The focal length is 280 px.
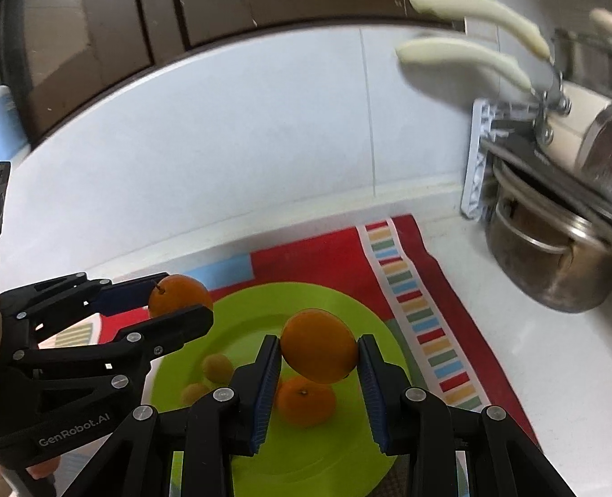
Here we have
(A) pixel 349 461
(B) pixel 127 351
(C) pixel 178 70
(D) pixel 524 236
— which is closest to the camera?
(B) pixel 127 351

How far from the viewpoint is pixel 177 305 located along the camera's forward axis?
0.140 metres

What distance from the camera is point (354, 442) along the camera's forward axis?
15.6 centimetres

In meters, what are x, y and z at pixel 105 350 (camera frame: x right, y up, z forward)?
(-0.081, -0.039, 0.084)

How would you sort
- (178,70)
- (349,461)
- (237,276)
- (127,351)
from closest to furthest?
(127,351) → (349,461) → (178,70) → (237,276)

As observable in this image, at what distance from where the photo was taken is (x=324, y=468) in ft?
0.477

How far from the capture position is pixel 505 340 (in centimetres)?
19.6

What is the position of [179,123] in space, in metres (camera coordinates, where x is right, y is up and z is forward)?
(-0.124, 0.124, 0.232)

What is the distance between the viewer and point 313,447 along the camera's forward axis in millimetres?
162

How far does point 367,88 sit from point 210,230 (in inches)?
9.18

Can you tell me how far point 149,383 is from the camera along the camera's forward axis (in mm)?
226

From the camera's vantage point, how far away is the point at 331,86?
23.7cm

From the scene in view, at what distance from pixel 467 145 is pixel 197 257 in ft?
1.196

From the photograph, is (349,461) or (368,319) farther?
(368,319)

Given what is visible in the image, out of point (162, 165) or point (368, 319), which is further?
point (162, 165)

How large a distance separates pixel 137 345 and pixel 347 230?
0.260m

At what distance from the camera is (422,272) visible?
27.5 cm

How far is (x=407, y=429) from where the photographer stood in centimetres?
5.8

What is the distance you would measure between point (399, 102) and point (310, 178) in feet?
0.427

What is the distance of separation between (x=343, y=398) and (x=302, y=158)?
0.757 feet

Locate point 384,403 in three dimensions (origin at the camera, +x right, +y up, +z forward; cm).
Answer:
(2.2, -4.3, 6.6)

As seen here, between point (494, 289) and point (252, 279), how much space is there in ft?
0.869
